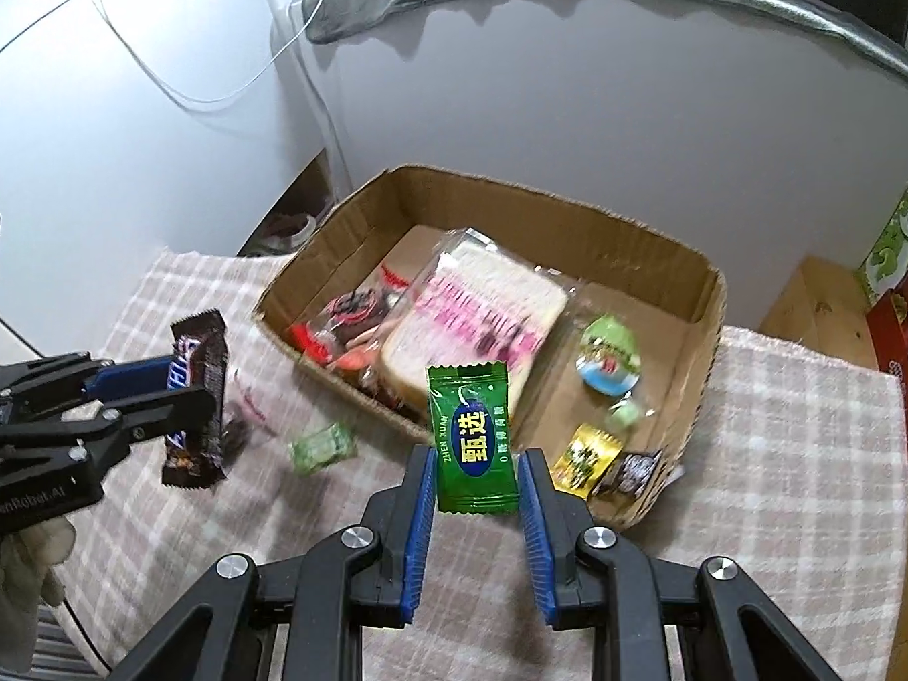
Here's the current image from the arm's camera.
If the cardboard box at (664, 289) is the target, which direction of camera turn would correct the aim, right or left?
=> Right.
Which side of the image is free of the cardboard box at (664, 289), right or left?
=> Left.
